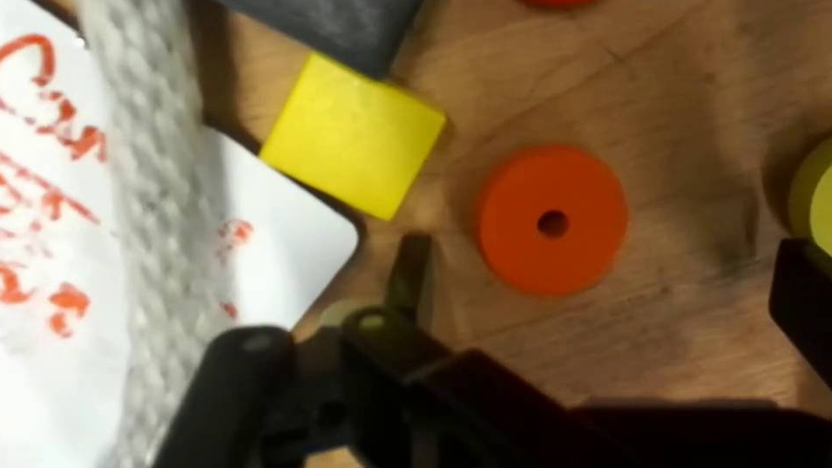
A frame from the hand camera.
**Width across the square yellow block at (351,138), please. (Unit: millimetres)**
32 millimetres.

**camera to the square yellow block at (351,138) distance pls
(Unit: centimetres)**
13.7 centimetres.

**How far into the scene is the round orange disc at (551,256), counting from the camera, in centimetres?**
15.0 centimetres.

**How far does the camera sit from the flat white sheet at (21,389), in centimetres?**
14.9 centimetres.

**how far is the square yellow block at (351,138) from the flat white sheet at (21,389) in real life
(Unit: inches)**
3.9 inches.

